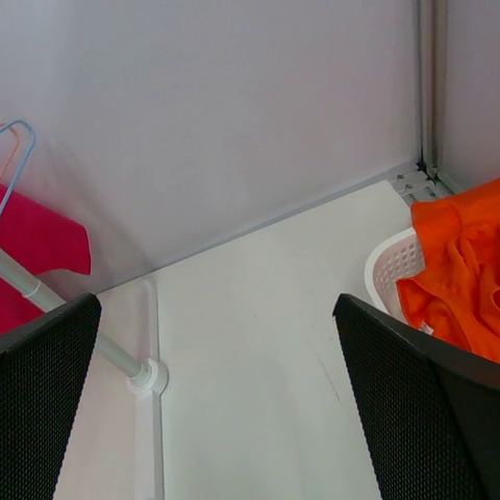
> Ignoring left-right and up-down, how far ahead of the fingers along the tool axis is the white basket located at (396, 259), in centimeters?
23.6
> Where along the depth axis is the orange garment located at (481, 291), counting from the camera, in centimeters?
37.3
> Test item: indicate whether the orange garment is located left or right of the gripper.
right
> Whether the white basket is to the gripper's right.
Yes.
